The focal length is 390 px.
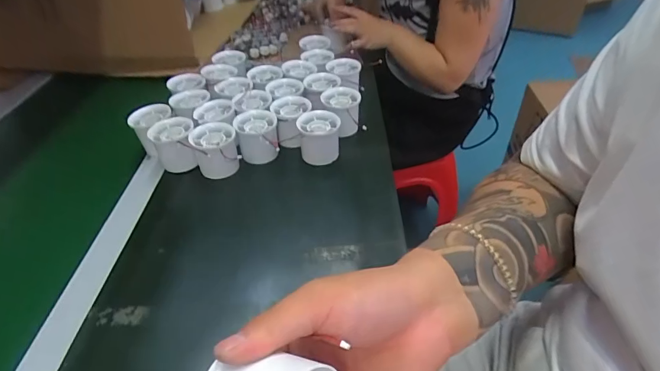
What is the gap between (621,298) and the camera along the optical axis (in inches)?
9.61

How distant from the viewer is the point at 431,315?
225 mm

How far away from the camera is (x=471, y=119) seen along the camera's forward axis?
3.020 ft

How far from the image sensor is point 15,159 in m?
1.624

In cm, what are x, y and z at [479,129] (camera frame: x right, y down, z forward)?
(39.3, -14.6, 101.6)

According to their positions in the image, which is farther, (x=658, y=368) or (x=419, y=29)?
(x=419, y=29)

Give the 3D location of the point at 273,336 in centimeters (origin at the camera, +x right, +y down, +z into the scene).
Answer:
(-2.9, 7.7, 19.7)

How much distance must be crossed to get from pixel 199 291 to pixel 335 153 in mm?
245

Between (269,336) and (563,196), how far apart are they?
26.9 cm

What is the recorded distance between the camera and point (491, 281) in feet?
0.853

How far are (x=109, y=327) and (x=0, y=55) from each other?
71.6cm

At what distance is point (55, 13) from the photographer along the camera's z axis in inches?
26.45

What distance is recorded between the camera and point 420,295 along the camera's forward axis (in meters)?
0.224

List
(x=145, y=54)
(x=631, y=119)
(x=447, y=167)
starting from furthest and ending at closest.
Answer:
1. (x=447, y=167)
2. (x=145, y=54)
3. (x=631, y=119)

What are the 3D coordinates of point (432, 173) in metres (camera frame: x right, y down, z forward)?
(0.266, -0.030, 1.006)

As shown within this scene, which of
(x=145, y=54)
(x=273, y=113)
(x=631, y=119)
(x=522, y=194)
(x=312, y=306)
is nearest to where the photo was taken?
(x=312, y=306)

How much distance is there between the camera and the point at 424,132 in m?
0.877

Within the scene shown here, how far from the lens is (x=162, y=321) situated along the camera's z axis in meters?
0.346

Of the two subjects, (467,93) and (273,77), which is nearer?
(273,77)

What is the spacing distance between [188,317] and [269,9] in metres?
0.820

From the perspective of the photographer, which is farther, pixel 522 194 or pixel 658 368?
pixel 522 194

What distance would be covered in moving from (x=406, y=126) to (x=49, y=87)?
2.241 feet

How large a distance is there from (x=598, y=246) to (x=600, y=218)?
1.9 cm
